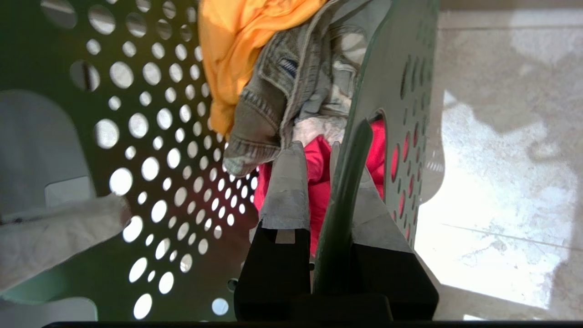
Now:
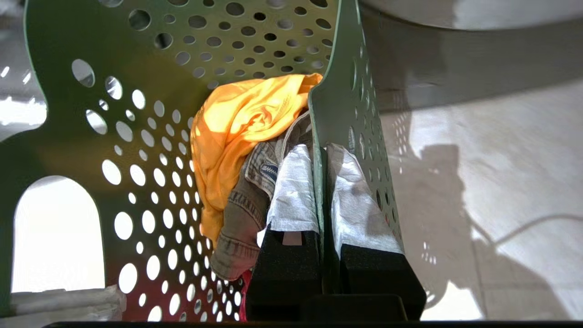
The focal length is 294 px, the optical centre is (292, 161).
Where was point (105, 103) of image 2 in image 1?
out of view
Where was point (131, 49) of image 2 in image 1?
out of view
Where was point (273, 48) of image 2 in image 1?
out of view
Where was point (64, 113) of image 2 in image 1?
out of view
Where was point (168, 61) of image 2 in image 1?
out of view
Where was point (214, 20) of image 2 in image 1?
out of view
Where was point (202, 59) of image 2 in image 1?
out of view
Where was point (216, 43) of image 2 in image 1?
out of view
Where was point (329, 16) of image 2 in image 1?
out of view
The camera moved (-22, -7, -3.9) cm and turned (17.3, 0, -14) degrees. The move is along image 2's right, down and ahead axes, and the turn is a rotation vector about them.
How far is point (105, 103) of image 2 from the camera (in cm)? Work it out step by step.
In image 1: out of view, so can't triangulate
Depth by eye ~ 18.4 cm
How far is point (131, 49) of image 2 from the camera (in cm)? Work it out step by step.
In image 1: out of view, so can't triangulate
Depth by eye ~ 20.1 cm
